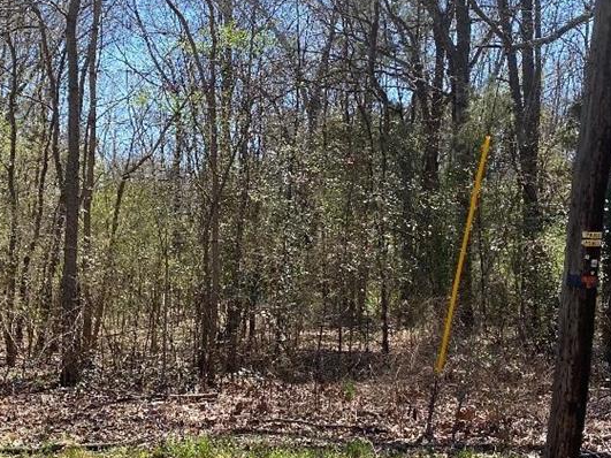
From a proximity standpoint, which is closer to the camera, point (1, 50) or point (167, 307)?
point (167, 307)

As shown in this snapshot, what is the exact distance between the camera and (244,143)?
11499 millimetres

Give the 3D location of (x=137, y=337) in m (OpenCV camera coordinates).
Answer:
(-2.49, 1.61, 11.39)

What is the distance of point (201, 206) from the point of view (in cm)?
1150

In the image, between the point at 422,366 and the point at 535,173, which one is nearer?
the point at 422,366

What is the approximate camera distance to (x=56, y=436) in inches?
289

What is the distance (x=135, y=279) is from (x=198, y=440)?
4513 millimetres

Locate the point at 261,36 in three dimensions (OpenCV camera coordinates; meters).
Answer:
(-0.66, -2.88, 11.44)

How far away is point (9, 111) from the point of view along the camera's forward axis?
1329cm

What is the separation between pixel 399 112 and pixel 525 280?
20.5 feet

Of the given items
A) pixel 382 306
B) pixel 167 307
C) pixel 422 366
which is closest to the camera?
pixel 422 366

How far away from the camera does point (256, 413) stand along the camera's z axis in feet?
27.9

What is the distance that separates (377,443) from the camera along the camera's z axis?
7447mm

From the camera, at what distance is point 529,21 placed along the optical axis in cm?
1133

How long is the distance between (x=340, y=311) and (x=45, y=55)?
20.9 feet

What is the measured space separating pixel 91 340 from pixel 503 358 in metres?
5.48

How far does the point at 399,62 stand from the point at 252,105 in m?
6.40

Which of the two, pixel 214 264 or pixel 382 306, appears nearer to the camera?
pixel 214 264

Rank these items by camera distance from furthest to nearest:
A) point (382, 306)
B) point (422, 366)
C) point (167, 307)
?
point (382, 306)
point (167, 307)
point (422, 366)

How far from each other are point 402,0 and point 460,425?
39.0ft

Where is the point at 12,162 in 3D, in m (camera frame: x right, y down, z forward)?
(-4.47, -1.01, 11.52)

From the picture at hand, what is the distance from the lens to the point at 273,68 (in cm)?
1319

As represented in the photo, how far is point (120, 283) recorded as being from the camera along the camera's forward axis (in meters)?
11.1
